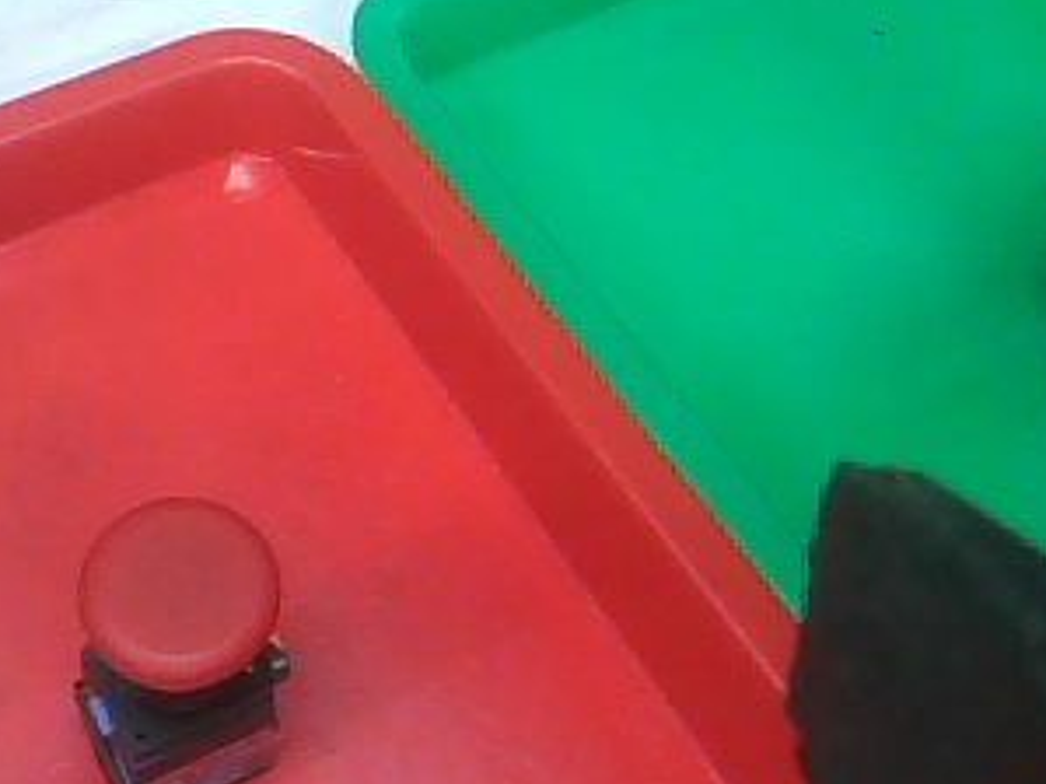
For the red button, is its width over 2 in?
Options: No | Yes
No
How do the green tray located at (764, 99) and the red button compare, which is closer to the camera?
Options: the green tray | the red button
the red button
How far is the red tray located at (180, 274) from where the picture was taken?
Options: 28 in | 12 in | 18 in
18 in
